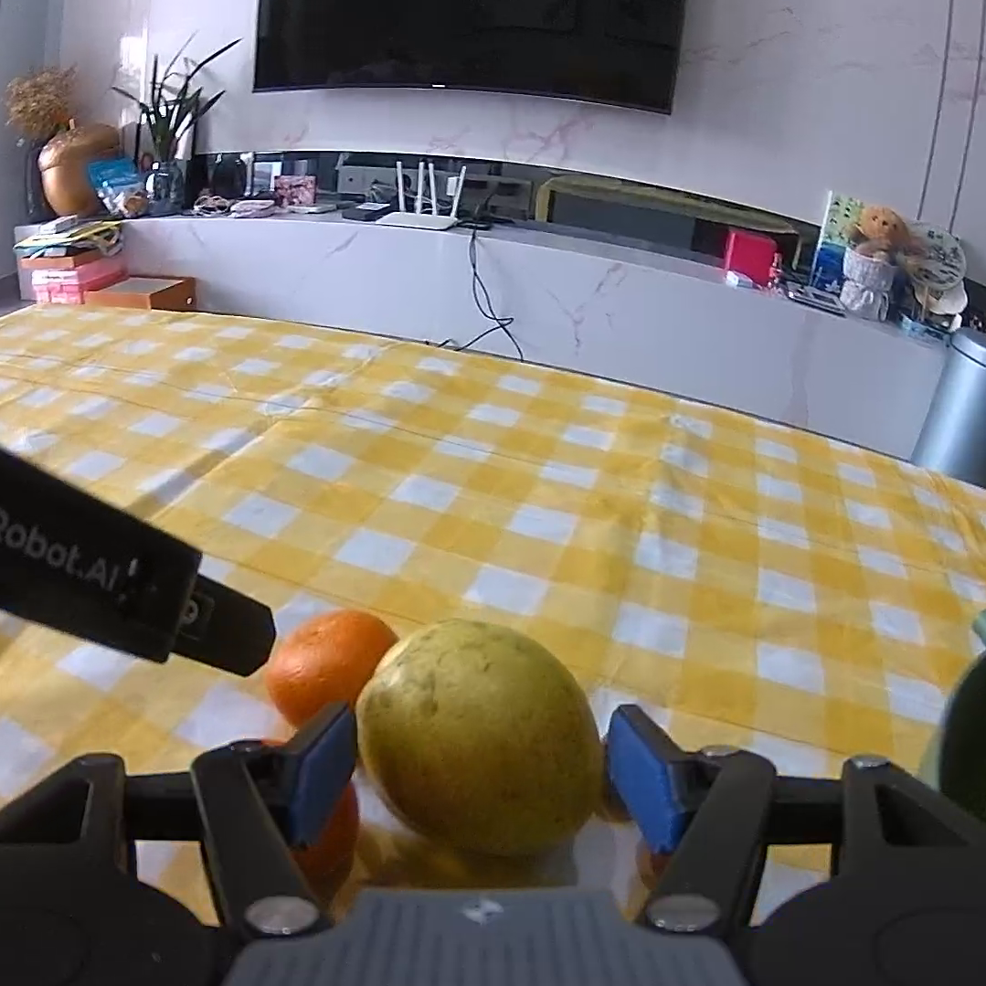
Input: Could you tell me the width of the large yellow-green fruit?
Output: Somewhere near 2.3 inches.
